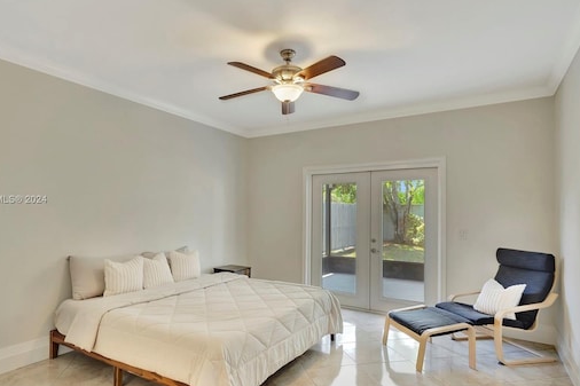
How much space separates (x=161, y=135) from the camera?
4.25 m

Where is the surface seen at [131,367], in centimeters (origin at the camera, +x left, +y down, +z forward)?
(115, 126, 242)

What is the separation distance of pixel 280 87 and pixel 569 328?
319 centimetres

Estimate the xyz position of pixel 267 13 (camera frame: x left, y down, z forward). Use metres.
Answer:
(0.15, -1.19, 2.33)

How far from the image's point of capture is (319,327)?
129 inches

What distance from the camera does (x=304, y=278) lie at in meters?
5.21

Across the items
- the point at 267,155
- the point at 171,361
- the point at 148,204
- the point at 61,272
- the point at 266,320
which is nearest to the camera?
the point at 171,361

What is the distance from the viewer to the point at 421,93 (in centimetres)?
402

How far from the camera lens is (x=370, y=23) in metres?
2.51

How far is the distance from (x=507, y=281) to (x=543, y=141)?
152 centimetres

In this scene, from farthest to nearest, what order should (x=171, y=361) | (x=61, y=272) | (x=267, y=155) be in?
(x=267, y=155)
(x=61, y=272)
(x=171, y=361)

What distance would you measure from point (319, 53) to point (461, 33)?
41.5 inches

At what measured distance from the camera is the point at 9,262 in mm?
2763

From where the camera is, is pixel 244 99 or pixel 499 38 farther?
pixel 244 99

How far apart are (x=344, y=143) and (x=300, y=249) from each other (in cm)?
168

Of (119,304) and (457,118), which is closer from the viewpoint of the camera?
(119,304)

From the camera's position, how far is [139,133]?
3.97 meters

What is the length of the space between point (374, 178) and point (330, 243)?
3.76 ft

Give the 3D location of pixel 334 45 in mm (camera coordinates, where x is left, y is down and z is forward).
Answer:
(-341, -1167, 2812)

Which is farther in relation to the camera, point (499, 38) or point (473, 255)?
point (473, 255)

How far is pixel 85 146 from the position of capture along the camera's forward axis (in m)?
3.40

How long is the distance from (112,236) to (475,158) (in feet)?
13.7

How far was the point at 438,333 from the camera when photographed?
3022mm
